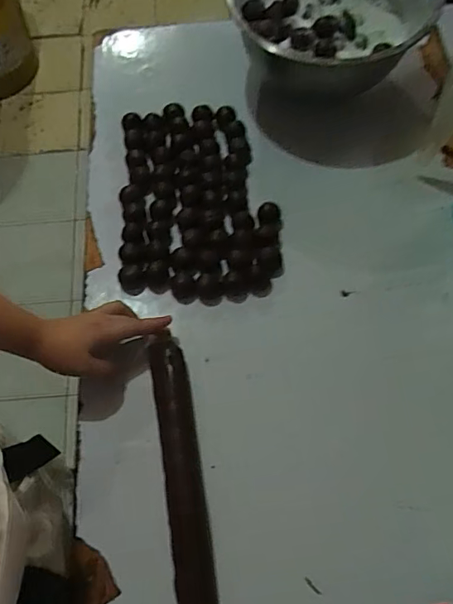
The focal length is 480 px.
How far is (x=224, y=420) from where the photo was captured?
23.52 inches

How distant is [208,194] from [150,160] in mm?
111

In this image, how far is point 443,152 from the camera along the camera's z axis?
75.5cm

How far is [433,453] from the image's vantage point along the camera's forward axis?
0.569 meters

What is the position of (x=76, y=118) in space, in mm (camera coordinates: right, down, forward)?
(-543, -648, 1720)

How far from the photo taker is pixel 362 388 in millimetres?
621

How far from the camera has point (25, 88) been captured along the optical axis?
1.786 metres

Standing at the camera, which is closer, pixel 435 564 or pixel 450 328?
pixel 435 564

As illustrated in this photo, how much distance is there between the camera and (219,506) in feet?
1.778

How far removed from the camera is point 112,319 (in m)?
0.582

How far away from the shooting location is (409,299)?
66.7 cm

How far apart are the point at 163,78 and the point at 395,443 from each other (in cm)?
69.0

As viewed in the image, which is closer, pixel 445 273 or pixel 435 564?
pixel 435 564

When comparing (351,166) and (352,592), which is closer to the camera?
(352,592)

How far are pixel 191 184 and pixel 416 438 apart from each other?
1.529 ft

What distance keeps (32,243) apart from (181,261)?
104.1cm

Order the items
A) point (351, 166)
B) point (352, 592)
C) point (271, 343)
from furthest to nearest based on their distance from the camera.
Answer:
point (351, 166) → point (271, 343) → point (352, 592)

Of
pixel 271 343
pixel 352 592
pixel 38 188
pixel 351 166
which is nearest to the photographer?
pixel 352 592

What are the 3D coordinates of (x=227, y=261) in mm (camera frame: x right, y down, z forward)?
(-2, -54, 675)

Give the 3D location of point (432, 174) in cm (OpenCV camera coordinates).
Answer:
(31.2, -19.3, 76.8)

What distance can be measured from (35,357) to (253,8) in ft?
2.149

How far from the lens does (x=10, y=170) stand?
165.8cm

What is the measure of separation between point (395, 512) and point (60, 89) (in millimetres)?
1809
